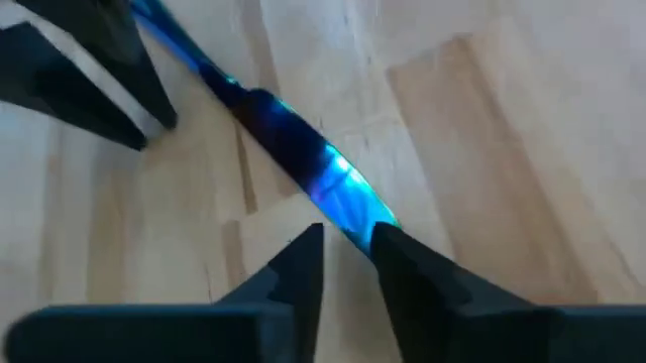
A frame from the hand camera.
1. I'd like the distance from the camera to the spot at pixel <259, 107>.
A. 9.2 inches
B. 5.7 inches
B. 5.7 inches
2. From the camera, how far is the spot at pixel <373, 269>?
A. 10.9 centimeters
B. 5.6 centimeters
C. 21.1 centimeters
A. 10.9 centimeters
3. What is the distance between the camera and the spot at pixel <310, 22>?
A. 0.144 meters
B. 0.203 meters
A. 0.144 meters
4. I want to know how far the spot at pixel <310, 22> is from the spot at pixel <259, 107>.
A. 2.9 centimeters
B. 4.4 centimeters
B. 4.4 centimeters
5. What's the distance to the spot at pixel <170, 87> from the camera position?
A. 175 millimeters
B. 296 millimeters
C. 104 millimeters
A. 175 millimeters
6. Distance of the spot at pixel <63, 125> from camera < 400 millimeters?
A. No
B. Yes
B. Yes
